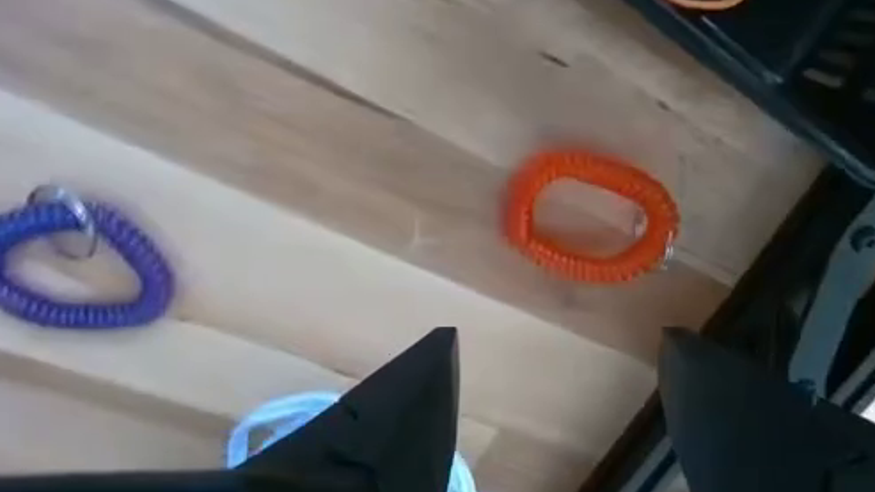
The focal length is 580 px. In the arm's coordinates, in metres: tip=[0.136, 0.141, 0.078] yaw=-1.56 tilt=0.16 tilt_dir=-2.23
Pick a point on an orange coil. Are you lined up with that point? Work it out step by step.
Orange coil: pixel (591, 221)
Spot straight below the gripper: (513, 177)
Gap right in the picture: about 0.029 m
Gap up in the picture: about -0.018 m
Picture right, in the arm's axes = (cos(yaw), sin(yaw)) = (cos(-1.56), sin(-1.56)) = (0.011, -1.000)
Picture up, in the arm's axes = (-sin(yaw), cos(yaw)) = (1.000, 0.011)
Move = gap right * picture right + gap up * picture up = 0.029 * (0.011, -1.000) + (-0.018) * (1.000, 0.011) = (-0.018, -0.029) m
New position = tip + move = (0.136, 0.141) + (-0.018, -0.029) = (0.118, 0.112) m
Distance to move = sqrt((-0.018)^2 + (-0.029)^2) = 0.034 m
Lined up (within 0.02 m)? 0.034 >= 0.02, so no
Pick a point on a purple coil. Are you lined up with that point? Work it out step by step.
Purple coil: pixel (68, 267)
Spot straight below the gripper: (513, 177)
Gap right in the picture: about -0.145 m
Gap up in the picture: about -0.022 m
Picture right, in the arm's axes = (cos(yaw), sin(yaw)) = (cos(-1.56), sin(-1.56)) = (0.011, -1.000)
Picture up, in the arm's axes = (-sin(yaw), cos(yaw)) = (1.000, 0.011)
Move = gap right * picture right + gap up * picture up = -0.145 * (0.011, -1.000) + (-0.022) * (1.000, 0.011) = (-0.024, 0.145) m
New position = tip + move = (0.136, 0.141) + (-0.024, 0.145) = (0.112, 0.286) m
Distance to move = sqrt((-0.024)^2 + 0.145^2) = 0.147 m
Lined up (within 0.02 m)? 0.147 >= 0.02, so no
